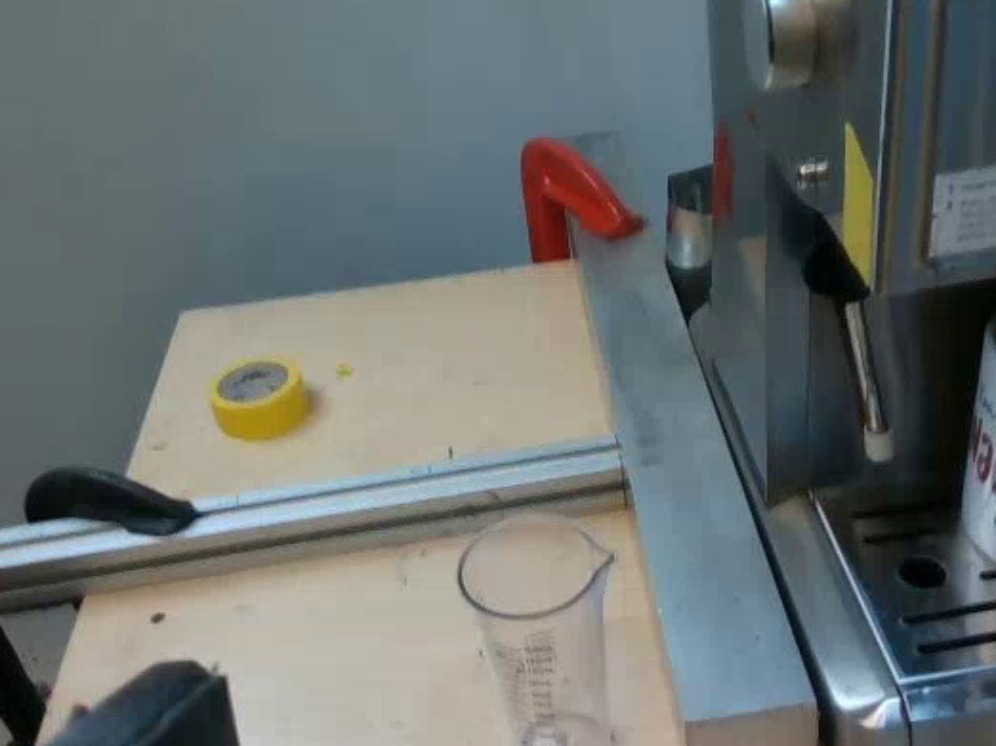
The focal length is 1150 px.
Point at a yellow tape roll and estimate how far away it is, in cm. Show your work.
Pixel: (260, 399)
Opposite edges: (211, 408), (303, 390)
Span in pixels = sqrt((303 - 211)**2 + (408 - 390)**2) = 94 px
True span ~ 5.4 cm
Depth = focal length * true span / span in pixels = 1150 * 5.4 / 94 = 66.1 cm
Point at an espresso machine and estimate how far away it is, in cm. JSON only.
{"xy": [937, 151], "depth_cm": 30.4}
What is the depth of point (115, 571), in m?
0.603
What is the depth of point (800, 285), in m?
0.464
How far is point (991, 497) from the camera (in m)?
0.460
